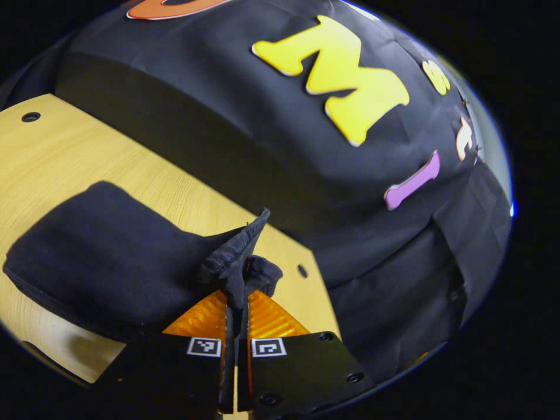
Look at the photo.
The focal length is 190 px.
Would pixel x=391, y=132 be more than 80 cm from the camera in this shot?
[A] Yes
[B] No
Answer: B
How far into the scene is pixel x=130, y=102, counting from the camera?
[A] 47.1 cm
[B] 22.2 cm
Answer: B
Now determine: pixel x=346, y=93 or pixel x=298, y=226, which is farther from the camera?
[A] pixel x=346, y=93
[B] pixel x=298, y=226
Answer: B
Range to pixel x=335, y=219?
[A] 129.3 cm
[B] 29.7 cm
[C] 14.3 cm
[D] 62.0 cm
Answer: D
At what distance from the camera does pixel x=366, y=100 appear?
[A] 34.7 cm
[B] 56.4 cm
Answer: A
